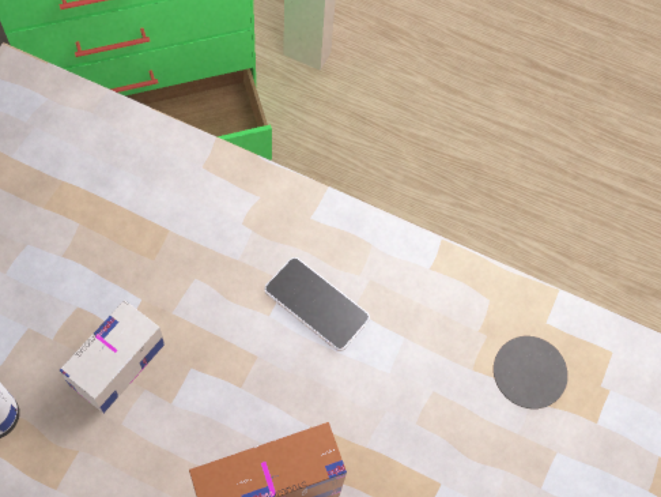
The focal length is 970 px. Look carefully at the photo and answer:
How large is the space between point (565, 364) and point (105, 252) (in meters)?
0.673

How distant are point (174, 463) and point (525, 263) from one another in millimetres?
1399

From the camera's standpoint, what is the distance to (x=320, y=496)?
3.801ft

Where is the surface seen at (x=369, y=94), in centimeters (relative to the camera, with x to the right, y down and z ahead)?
(10.7, -42.3, 265.4)

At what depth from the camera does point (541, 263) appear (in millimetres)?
2470

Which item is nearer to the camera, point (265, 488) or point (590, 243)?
point (265, 488)

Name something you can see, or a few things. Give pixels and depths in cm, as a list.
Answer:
- coaster (531, 372): 135.3 cm
- box (113, 356): 126.3 cm

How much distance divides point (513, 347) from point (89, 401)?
587 millimetres

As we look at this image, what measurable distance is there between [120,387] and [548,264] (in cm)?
144.8

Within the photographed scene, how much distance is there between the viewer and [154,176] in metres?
1.455

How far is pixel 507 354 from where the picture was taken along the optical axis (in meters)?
1.362

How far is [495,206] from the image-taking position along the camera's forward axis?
2.531 m

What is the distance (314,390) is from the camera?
1.332 meters

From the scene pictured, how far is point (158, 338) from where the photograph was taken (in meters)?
1.307

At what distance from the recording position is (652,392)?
1.354 m

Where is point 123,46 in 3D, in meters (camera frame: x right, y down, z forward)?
(-0.435, -0.422, 2.022)
